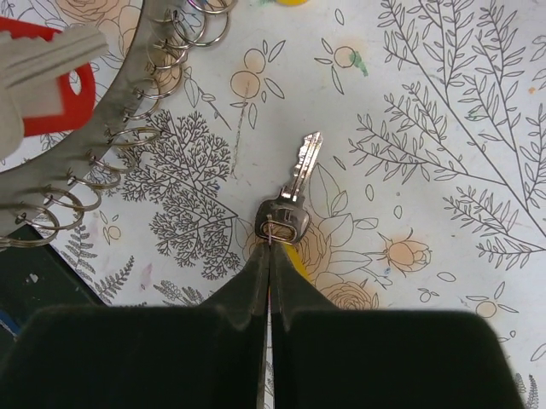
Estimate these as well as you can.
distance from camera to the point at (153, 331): 32 mm
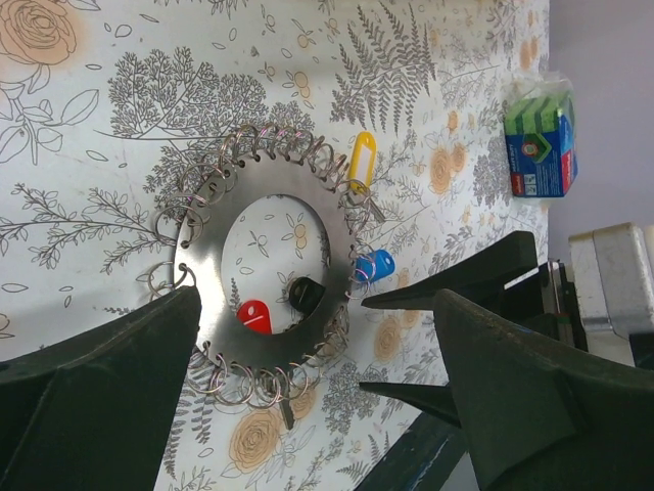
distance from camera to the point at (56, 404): 70 mm
